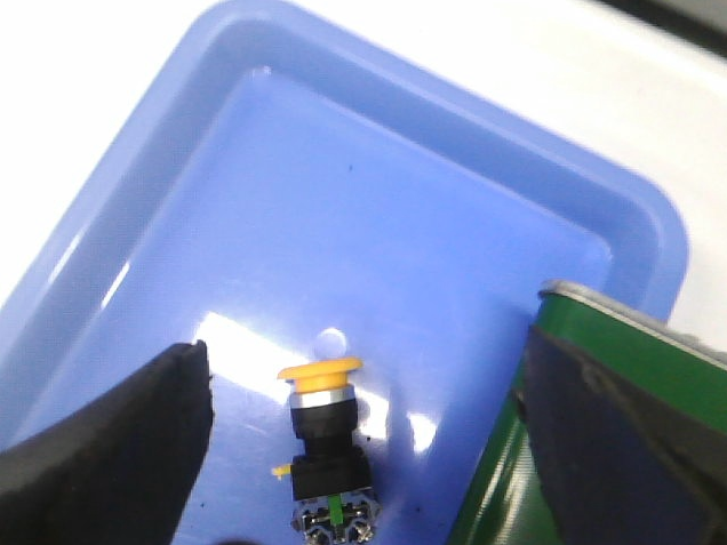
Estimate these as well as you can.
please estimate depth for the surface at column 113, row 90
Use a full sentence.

The picture puts the surface at column 113, row 90 at a depth of 29.2 cm.

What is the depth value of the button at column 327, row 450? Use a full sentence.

From the lens, the button at column 327, row 450 is about 23.2 cm away.

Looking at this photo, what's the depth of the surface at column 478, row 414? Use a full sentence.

The surface at column 478, row 414 appears at a camera distance of 26.5 cm.

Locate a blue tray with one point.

column 479, row 136

